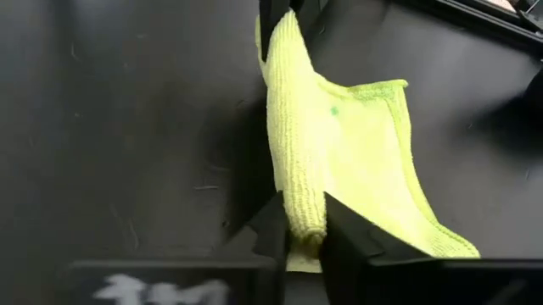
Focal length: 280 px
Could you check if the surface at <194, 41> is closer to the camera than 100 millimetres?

No.

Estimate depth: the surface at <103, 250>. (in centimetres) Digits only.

12.2

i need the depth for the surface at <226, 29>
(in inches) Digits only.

9.0

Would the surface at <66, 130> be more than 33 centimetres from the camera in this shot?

No.

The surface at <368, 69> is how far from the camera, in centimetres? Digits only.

26.2

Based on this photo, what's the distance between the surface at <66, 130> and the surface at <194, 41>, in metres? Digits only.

0.111

